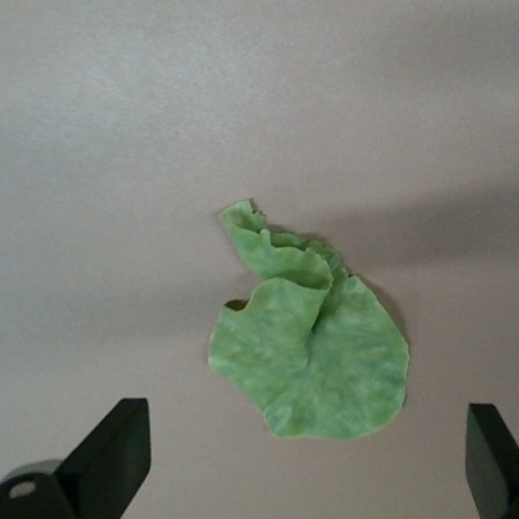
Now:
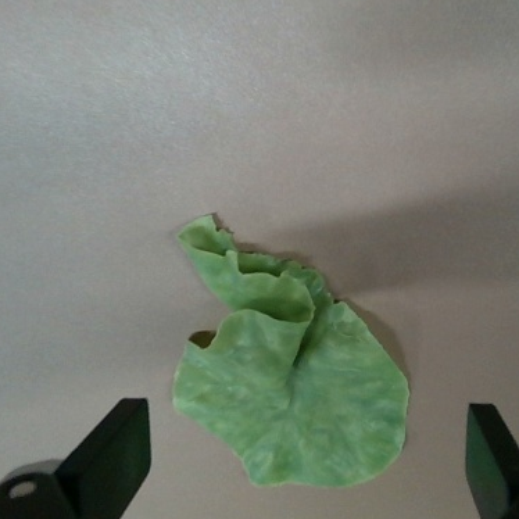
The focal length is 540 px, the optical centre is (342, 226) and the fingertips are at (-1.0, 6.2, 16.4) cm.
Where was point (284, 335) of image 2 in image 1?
[307, 300]
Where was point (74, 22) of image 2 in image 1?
[143, 39]
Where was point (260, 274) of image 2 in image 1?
[289, 248]
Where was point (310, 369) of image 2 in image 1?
[326, 333]
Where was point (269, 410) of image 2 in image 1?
[290, 368]
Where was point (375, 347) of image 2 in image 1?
[382, 314]
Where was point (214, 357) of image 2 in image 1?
[246, 319]
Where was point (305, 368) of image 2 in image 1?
[322, 332]
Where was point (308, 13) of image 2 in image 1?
[335, 37]
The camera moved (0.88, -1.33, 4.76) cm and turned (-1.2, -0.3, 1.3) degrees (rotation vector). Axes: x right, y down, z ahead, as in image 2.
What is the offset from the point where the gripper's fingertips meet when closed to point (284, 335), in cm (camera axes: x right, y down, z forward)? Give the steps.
Same point in image 1: (307, 300)
Lens distortion: small
Corrected for the turn = (307, 300) rotated by (1.2, 0.3, -1.3) degrees = (311, 289)
Disparity in y = 289 - 335 = -46 px
Pixels from centre = 289 - 226 = 63 px
Depth = (focal length * move down - pixels from centre * move ahead) / disparity = (540 * (-1.33) - 63 * 4.76) / (-46) = (-718.2 - 299.88) / (-46) = -1018.08 / (-46) = 22.1 cm
Right of the camera = (x - centre x) * depth / focal length = (284 - 342) * 22.1 / 540 = -2.4 cm
Down from the camera = (y - centre y) * depth / focal length = (335 - 226) * 22.1 / 540 = 4.5 cm
Offset = (right, down, depth) - fingertips = (-2.4, 4.5, 22.1) - (-1.0, 6.2, 16.4) = (-1.4, -1.7, 5.7) cm
Between the fingers? no
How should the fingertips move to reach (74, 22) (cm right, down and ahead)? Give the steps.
Same point in image 1: (143, 39)
Lens distortion: small
Corrected for the turn = (143, 39) rotated by (1.2, 0.3, -1.3) degrees = (140, 31)
Disparity in x = 140 - 74 = 66 px
Pixels from centre = 140 - 342 = -202 px
Depth = (focal length * move right - pixels from centre * move ahead) / disparity = (540 * 0.88 - (-202) * 4.76) / 66 = (475.2 - (-961.52)) / 66 = 1436.72 / 66 = 21.8 cm
Right of the camera ≈ -11.0 cm
Down from the camera ≈ -8.3 cm
Offset = (right, down, depth) - fingertips = (-11.0, -8.3, 21.8) - (-1.0, 6.2, 16.4) = (-10.0, -14.5, 5.4) cm
Between the fingers? no
